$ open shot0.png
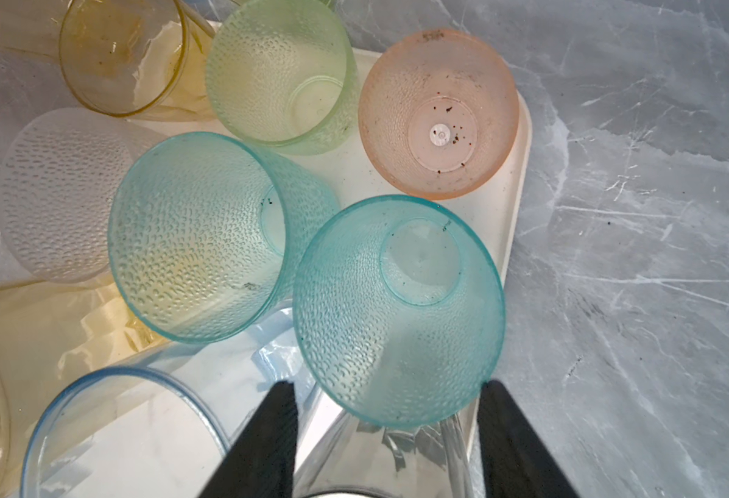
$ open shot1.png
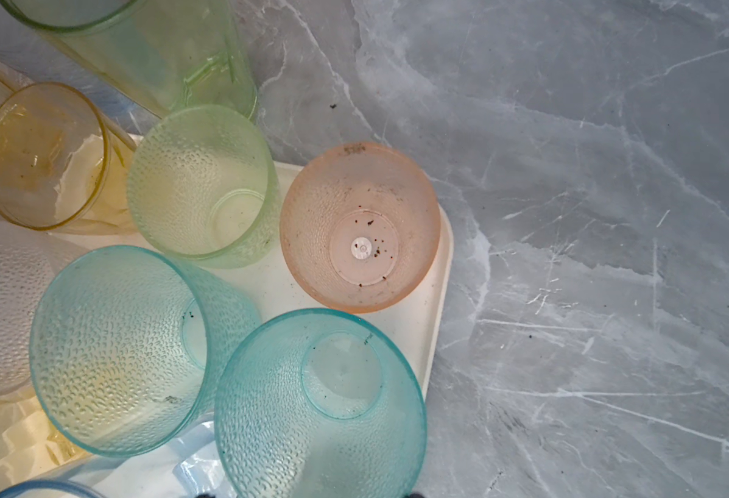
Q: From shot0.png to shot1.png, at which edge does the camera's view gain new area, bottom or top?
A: top
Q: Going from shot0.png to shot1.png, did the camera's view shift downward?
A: no
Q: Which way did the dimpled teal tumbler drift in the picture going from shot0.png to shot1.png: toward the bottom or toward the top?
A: toward the bottom
